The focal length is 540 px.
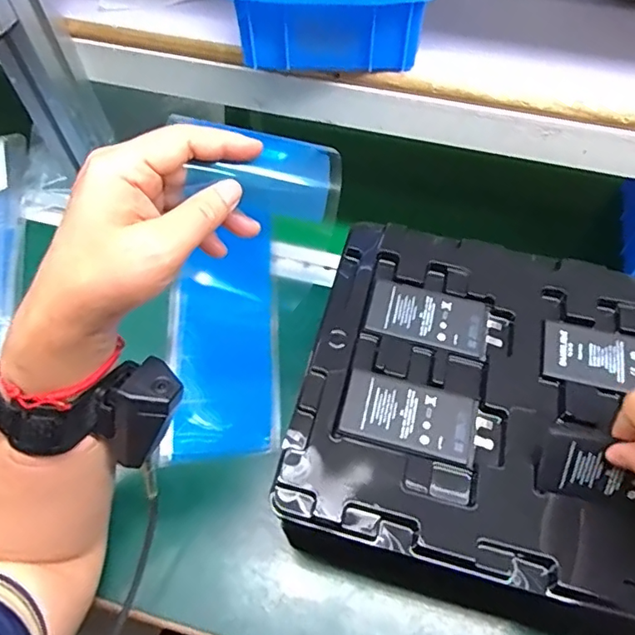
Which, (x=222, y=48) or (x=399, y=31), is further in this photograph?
(x=222, y=48)

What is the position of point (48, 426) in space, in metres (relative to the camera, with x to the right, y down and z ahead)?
(-0.145, 0.057, 0.306)

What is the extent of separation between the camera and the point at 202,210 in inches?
10.55

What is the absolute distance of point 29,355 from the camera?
27.6 centimetres

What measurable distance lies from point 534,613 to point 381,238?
287 millimetres

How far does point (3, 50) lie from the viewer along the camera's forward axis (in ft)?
1.185

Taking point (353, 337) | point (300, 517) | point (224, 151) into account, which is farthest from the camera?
point (353, 337)

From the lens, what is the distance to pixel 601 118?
34.4 cm

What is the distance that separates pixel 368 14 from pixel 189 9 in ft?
0.558

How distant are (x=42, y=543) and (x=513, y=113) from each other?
1.352 ft

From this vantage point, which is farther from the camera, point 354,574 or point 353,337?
point 354,574

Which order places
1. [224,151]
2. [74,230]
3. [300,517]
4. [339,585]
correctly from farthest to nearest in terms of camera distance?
[339,585] > [300,517] > [224,151] > [74,230]

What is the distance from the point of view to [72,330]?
269 mm

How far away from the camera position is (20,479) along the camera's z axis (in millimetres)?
324

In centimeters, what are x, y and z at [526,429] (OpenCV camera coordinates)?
(13.1, 6.9, 34.5)

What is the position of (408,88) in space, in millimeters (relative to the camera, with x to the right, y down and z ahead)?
(64, -162, 362)

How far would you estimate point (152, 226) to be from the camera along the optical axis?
10.27 inches

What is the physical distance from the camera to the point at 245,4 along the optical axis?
31.5 cm

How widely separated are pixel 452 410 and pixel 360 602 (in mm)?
162

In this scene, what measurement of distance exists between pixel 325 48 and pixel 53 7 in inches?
8.49

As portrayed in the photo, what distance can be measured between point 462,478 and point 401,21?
28.8 centimetres

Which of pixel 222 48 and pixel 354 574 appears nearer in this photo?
pixel 222 48

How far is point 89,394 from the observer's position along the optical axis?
1.032 feet
